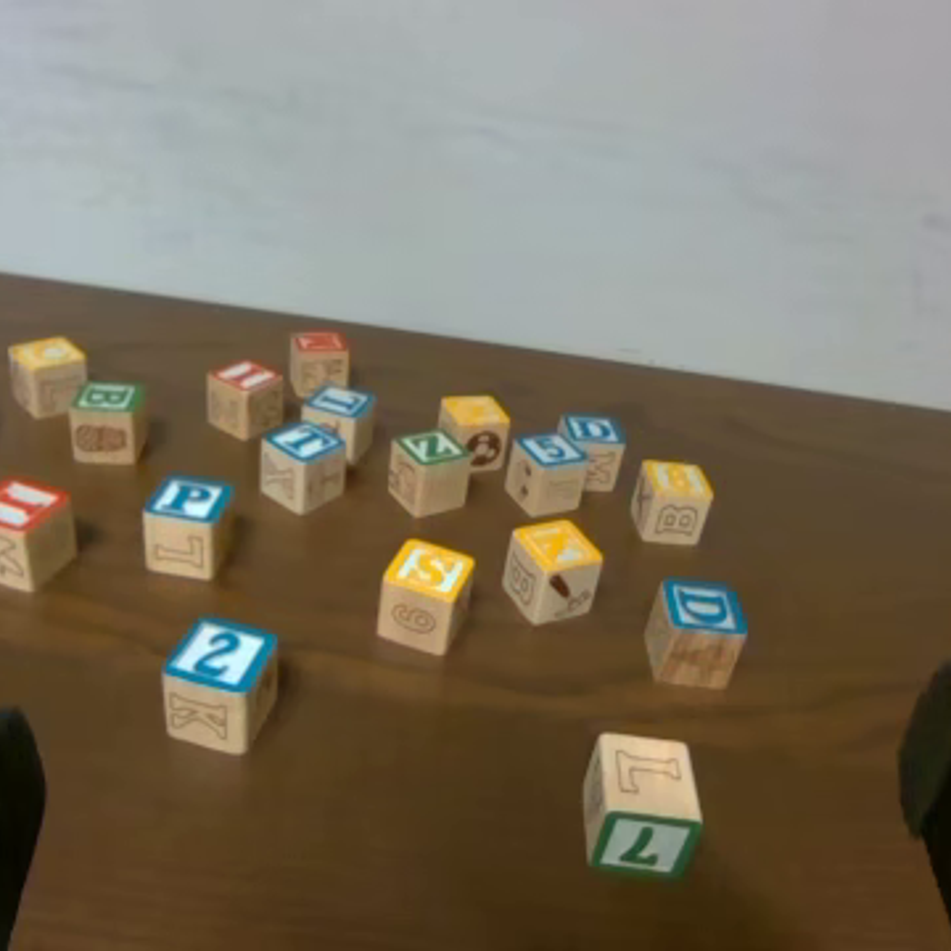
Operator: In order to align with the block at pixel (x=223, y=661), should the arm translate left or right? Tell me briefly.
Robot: Left, that's it.
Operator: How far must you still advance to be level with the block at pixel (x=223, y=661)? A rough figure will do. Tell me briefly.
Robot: Roughly 6 inches ahead of the tips.
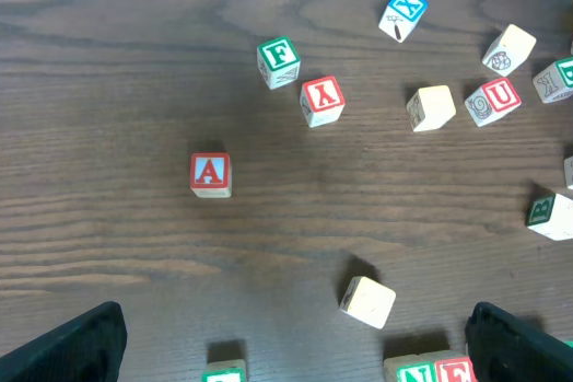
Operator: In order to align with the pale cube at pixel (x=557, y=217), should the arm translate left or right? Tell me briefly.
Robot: Right, that's it.
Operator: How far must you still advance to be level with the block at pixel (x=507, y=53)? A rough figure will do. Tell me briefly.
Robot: Roughly 12 inches ahead of the tips.
